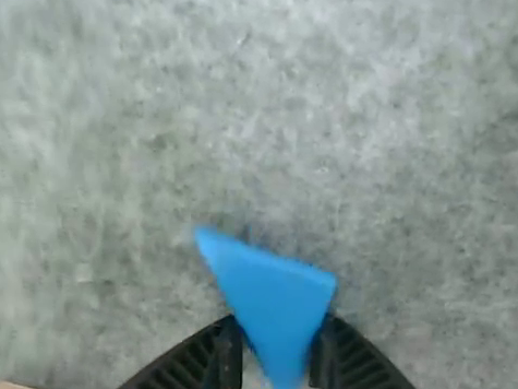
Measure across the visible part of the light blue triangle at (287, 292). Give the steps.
True size ≈ 2.4 cm
Opposite edges: (236, 320), (327, 272)
Size in pixels = √((327 − 236)² + (320 − 272)²) = 103 px
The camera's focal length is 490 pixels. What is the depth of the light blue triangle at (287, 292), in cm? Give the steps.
Distance from the camera = focal length × true size / size in pixels = 490 × 2.4 / 103 = 11.4 cm
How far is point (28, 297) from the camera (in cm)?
12.0
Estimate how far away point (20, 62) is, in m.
0.110
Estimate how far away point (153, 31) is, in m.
0.107
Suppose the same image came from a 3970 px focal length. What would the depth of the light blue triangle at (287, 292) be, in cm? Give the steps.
Distance from the camera = focal length × true size / size in pixels = 3970 × 2.4 / 103 = 92.5 cm
